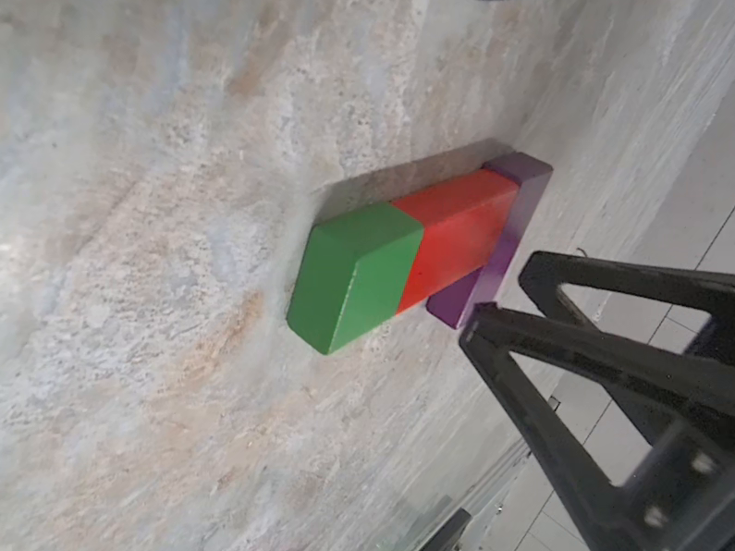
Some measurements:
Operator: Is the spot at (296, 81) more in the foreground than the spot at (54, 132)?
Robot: no
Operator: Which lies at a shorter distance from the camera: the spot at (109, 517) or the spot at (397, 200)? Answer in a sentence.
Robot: Looking at the spot at (109, 517) and the spot at (397, 200), what sits nearer the lens is the spot at (109, 517).
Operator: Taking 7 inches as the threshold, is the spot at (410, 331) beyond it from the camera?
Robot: yes
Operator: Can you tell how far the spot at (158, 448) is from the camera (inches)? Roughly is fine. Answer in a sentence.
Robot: From the look of it, the spot at (158, 448) is 6 inches from the camera.
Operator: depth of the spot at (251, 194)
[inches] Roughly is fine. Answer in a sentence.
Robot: The camera sees the spot at (251, 194) at a depth of 5 inches.
